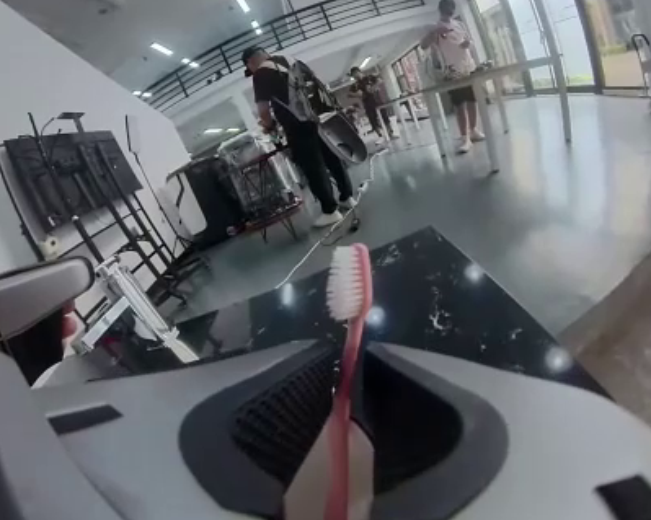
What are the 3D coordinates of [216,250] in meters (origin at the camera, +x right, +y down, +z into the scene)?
(-1.220, -0.084, 2.677)

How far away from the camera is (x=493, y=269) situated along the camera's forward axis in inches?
36.12

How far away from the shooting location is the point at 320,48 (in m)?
3.633

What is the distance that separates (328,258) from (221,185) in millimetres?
1781

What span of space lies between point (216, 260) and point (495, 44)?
5705 mm

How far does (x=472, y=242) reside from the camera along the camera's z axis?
111.6 centimetres

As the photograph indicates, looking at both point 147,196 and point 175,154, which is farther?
point 175,154

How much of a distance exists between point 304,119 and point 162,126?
9.214 ft

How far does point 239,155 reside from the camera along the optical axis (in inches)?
92.07

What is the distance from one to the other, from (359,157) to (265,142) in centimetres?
122.0

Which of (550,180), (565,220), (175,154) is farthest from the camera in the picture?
(175,154)

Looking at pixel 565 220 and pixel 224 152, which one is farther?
pixel 224 152

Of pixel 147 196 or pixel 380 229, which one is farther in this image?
pixel 147 196

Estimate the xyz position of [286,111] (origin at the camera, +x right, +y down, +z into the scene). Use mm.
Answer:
(-300, -1042, 1546)

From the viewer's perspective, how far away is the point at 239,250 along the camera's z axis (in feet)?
7.712

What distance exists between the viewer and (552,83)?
7.656ft

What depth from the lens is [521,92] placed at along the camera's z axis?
9.631 feet

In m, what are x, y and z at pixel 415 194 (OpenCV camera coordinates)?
(0.728, -0.518, 1.859)

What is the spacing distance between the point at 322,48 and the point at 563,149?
14.587ft

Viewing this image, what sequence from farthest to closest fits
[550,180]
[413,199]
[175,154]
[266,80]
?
[175,154] → [413,199] → [266,80] → [550,180]

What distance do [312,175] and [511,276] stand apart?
150.1 cm

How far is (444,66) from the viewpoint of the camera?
6.280ft

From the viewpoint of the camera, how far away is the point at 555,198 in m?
1.015
